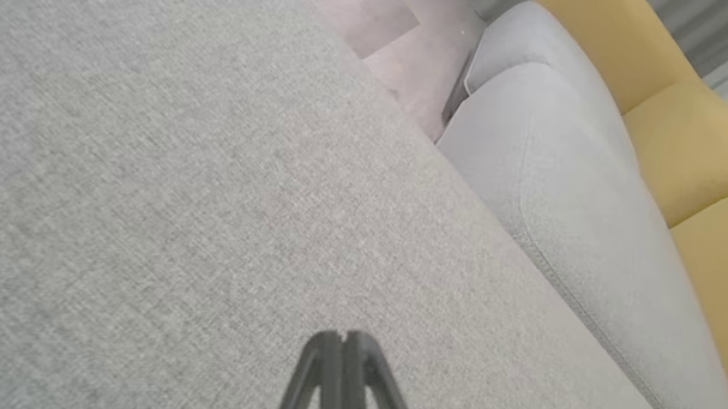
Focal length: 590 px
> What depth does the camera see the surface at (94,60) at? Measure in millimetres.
Around 192 millimetres
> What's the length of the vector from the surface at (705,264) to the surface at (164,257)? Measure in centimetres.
Around 148.0 centimetres
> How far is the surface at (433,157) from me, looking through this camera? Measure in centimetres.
Around 38.8 centimetres
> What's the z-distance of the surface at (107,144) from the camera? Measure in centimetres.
Around 17.3 centimetres
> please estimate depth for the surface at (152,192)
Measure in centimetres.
Around 17.4 centimetres
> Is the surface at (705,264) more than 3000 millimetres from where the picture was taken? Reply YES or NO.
NO
